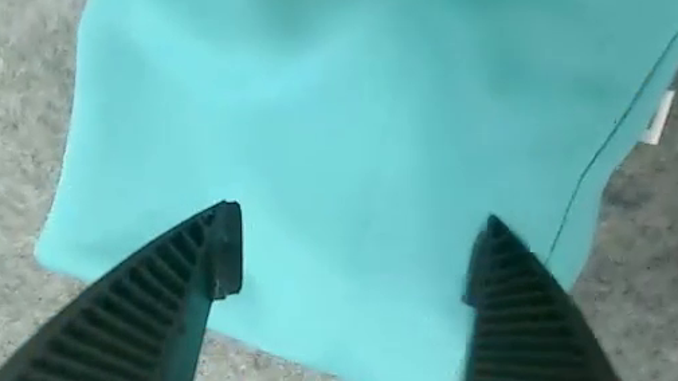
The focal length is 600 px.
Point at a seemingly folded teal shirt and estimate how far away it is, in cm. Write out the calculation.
Location: (353, 18)
Edge pixels: (78, 36), (641, 136)
Apparent size = √((641 - 78)² + (136 - 36)²) = 572 px
True size ≈ 16.5 cm
Distance = focal length · true size / apparent size = 600 · 16.5 / 572 = 17.3 cm
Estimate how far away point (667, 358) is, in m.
0.18
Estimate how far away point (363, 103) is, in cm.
16.7
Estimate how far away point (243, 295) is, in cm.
20.1
